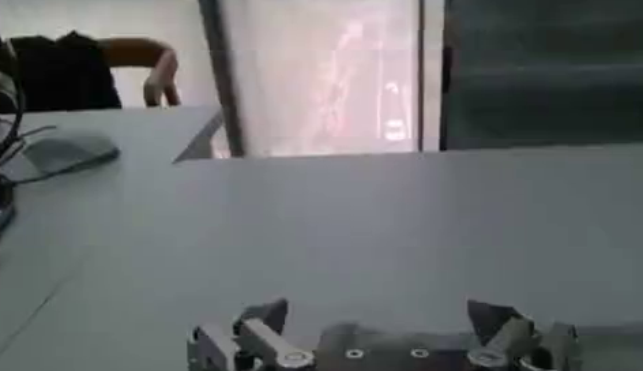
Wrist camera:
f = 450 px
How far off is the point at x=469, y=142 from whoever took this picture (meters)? 1.39 metres
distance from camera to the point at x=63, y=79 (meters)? 1.43 metres
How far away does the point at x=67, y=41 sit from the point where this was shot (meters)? 1.46 metres
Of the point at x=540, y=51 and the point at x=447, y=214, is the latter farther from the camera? No
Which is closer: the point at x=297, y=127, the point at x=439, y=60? The point at x=439, y=60
